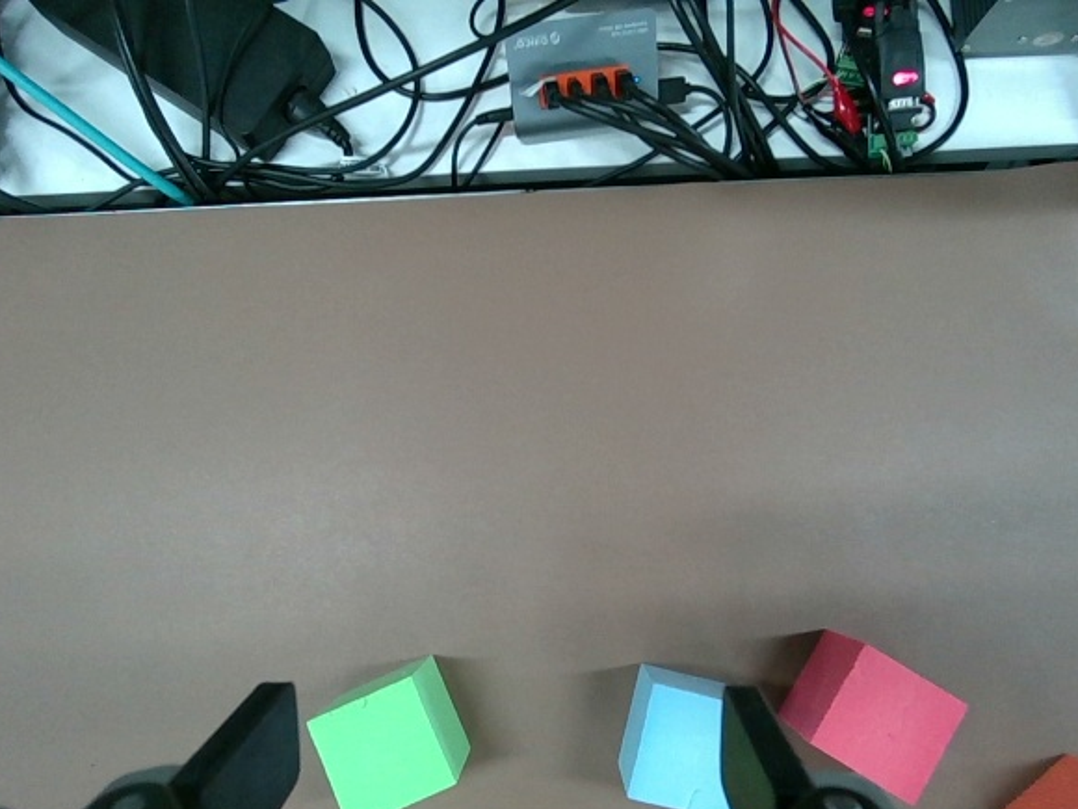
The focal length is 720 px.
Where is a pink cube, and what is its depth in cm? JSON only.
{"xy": [855, 705], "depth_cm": 37.0}
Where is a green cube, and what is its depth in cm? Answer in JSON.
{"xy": [393, 748], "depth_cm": 36.8}
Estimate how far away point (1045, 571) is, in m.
0.43
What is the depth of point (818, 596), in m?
0.43
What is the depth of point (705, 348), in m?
0.45
